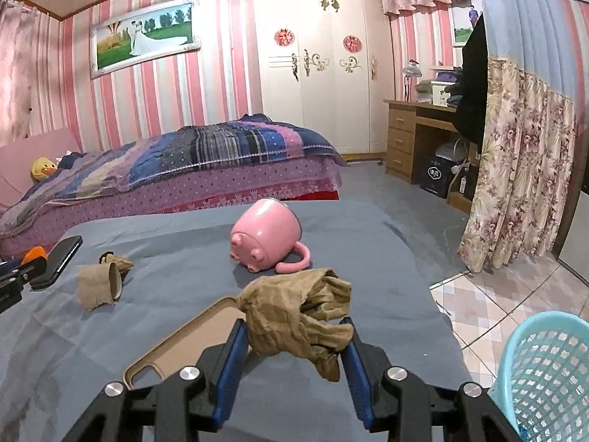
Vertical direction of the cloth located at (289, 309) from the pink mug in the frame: down
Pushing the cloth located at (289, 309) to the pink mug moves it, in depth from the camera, farther
